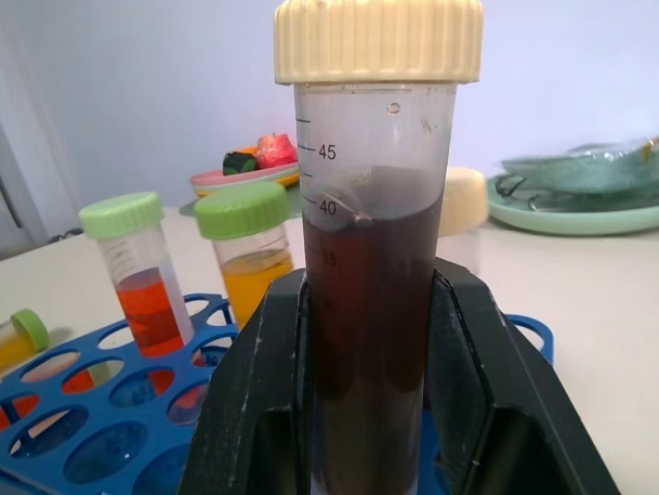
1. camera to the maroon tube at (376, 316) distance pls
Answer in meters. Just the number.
0.076
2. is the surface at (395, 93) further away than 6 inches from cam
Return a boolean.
false
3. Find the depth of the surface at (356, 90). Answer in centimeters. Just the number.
6.6
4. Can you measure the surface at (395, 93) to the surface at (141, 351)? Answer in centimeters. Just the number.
19.3
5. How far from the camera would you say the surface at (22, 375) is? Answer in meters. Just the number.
0.213
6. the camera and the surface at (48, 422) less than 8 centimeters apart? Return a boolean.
false
